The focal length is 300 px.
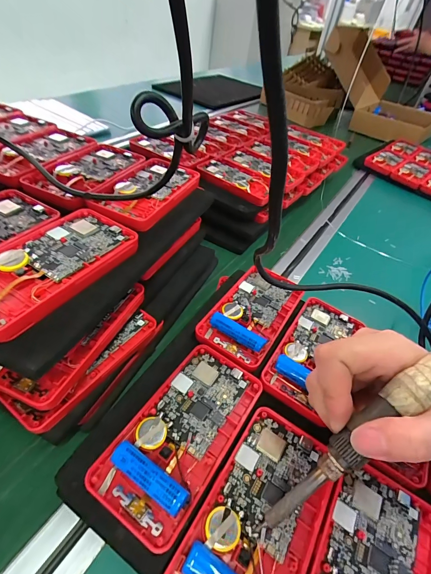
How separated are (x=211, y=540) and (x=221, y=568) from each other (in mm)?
12

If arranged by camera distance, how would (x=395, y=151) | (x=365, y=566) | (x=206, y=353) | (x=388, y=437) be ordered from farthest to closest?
(x=395, y=151) → (x=206, y=353) → (x=365, y=566) → (x=388, y=437)

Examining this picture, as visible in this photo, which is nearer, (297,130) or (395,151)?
(297,130)

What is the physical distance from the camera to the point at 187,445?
0.20 meters

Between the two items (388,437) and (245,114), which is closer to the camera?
(388,437)

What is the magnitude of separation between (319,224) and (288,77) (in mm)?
632

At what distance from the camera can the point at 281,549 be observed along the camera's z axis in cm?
16.8

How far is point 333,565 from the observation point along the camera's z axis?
0.17m

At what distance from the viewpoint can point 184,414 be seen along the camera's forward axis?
211 millimetres

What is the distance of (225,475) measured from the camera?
0.19 m

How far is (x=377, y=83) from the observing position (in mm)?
1023

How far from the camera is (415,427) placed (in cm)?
14.6

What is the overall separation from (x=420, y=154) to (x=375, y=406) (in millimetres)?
846

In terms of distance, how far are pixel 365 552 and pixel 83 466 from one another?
17.3 centimetres

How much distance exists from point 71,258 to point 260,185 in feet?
1.01

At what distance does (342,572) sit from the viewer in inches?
6.47

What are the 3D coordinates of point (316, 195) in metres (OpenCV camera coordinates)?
(0.184, -0.168, 0.553)

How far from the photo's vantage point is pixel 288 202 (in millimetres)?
466

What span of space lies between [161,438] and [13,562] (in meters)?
0.12

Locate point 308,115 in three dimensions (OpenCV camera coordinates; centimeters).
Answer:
(26.4, -49.0, 86.3)

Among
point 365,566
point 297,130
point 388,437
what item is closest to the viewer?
point 388,437

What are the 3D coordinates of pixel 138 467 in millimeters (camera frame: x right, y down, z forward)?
(-45, 105, 176)

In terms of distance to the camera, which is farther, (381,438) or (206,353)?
(206,353)
